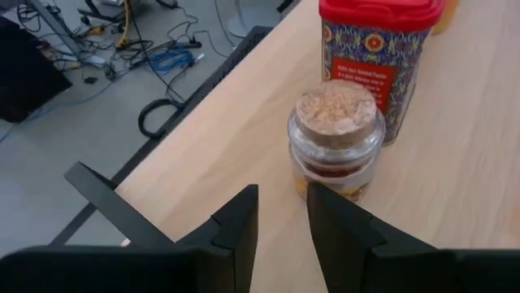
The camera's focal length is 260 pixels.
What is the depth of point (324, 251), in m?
0.085
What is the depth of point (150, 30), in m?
2.269
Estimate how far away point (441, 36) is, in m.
0.203
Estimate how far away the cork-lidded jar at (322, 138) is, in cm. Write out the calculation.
Physical span ~ 3.8 cm
Endpoints: (288, 136), (381, 142)
Apparent span = sqrt((381 - 288)**2 + (142 - 136)**2) = 93 px
Distance from the camera = focal length * physical span / apparent span = 260 * 3.8 / 93 = 10.6 cm
